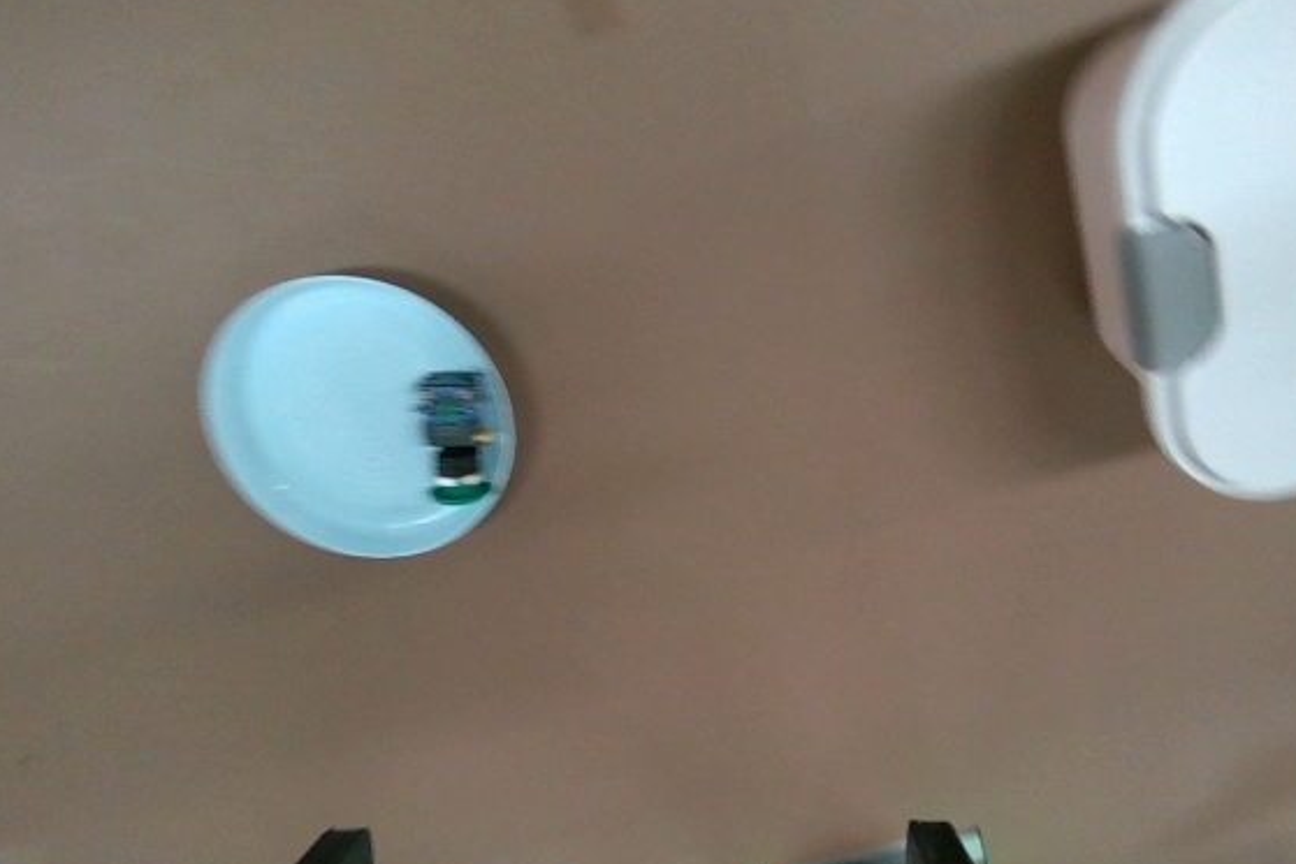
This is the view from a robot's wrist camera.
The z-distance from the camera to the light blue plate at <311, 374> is 55.5 cm.
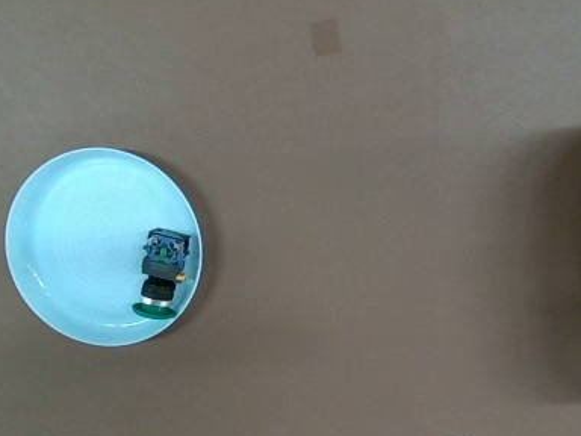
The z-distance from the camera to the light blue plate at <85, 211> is 54.7 cm.
